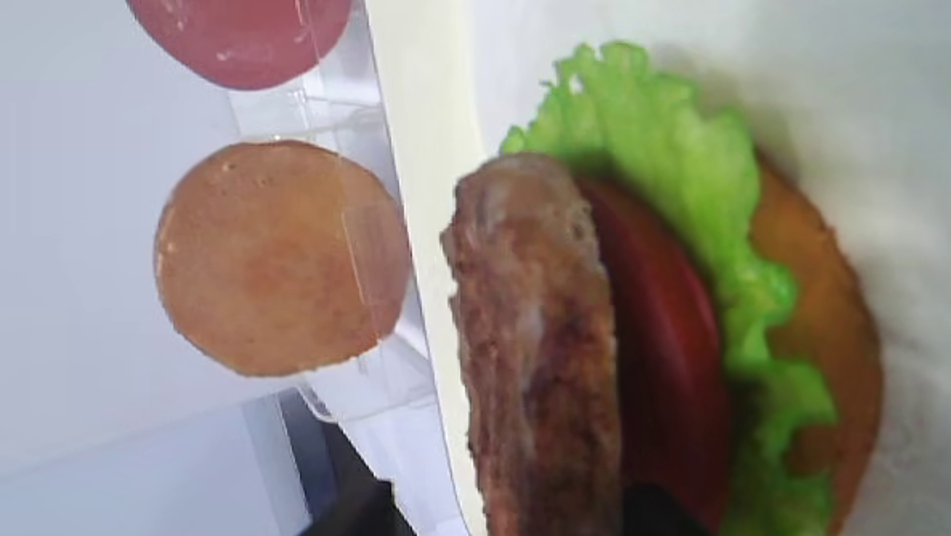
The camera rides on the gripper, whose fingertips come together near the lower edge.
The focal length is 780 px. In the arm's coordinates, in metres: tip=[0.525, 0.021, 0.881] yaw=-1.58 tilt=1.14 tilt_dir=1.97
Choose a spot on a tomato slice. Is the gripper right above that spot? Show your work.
Tomato slice: at (674, 377)
Where the gripper would land: (519, 519)
Offset right in the picture ≈ -0.003 m
Offset up in the picture ≈ 0.016 m
Picture right, in the arm's axes = (cos(yaw), sin(yaw)) = (cos(-1.58), sin(-1.58)) = (-0.009, -1.000)
Picture up, in the arm's axes = (-sin(yaw), cos(yaw)) = (1.000, -0.009)
Move = offset right * picture right + offset up * picture up = -0.003 * (-0.009, -1.000) + 0.016 * (1.000, -0.009) = (0.016, 0.003) m
Target = tip + move = (0.525, 0.021) + (0.016, 0.003) = (0.541, 0.024) m
Distance to move = sqrt(0.016^2 + 0.003^2) = 0.016 m
Lined up (within 0.02 m)? 0.016 < 0.02, so yes
